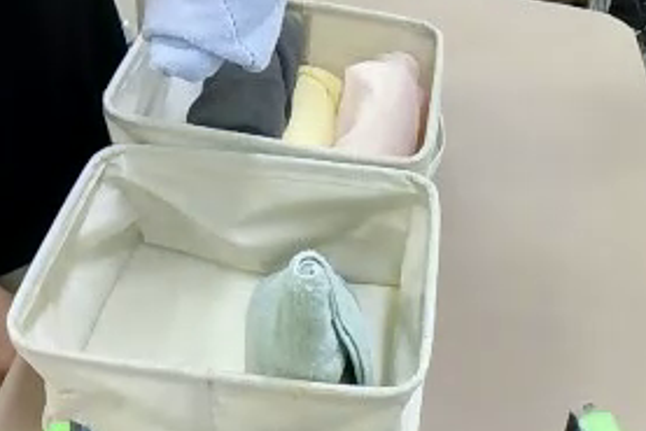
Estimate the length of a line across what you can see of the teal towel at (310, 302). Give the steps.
Physical span ≈ 8.3 cm
Endpoints: (310, 252), (310, 380)
Apparent span = 380 - 252 = 128 px
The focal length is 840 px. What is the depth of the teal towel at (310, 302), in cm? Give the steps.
Depth = focal length * physical span / apparent span = 840 * 8.3 / 128 = 54.5 cm
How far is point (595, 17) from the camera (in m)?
1.139
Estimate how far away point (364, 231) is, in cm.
70.1
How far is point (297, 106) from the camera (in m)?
0.792
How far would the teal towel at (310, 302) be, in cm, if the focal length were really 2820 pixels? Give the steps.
Depth = focal length * physical span / apparent span = 2820 * 8.3 / 128 = 182.9 cm
